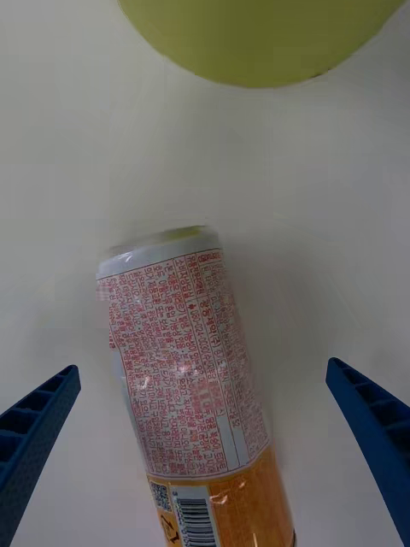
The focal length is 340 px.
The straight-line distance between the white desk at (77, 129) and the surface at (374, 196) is 0.154 metres.
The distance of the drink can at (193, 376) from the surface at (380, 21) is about 0.183 metres.
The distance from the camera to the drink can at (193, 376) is 0.115 metres.
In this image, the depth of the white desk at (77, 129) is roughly 0.166 metres.
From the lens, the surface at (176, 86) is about 0.168 metres away.
